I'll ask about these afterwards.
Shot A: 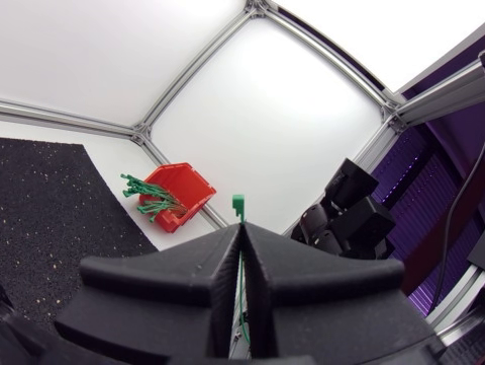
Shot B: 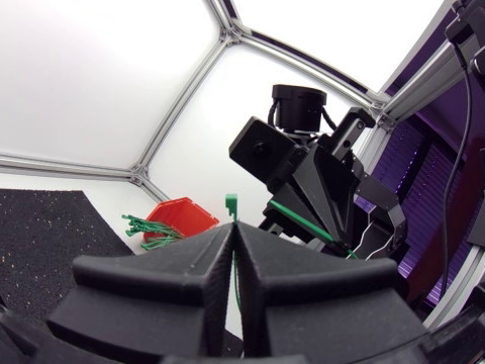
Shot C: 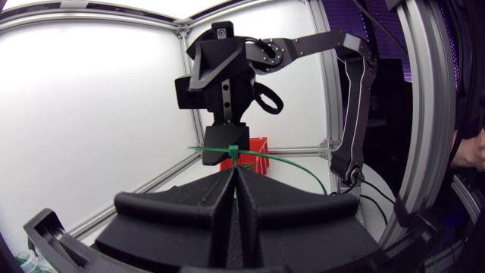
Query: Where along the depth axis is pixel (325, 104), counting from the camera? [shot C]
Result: 69.2 cm
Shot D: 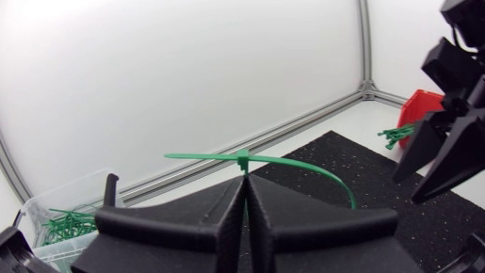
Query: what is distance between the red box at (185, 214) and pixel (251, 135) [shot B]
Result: 60.4 cm
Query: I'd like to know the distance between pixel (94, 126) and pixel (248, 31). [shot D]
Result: 48.8 cm
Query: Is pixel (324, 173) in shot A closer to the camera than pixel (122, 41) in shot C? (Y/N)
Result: N
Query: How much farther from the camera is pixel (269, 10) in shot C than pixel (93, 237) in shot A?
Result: 32.0 cm
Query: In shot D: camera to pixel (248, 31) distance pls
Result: 53.9 cm
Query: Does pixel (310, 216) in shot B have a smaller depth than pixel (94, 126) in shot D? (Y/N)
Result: Y
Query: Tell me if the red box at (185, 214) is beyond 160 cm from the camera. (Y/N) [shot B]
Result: N
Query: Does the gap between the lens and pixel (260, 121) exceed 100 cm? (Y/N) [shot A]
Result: N
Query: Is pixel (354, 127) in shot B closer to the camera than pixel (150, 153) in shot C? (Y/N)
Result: Y
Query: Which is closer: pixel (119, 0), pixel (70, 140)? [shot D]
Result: Pixel (119, 0)
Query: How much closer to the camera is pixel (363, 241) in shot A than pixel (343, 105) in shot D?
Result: 55.7 cm
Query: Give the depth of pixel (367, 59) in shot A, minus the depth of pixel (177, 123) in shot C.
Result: -27.8 cm
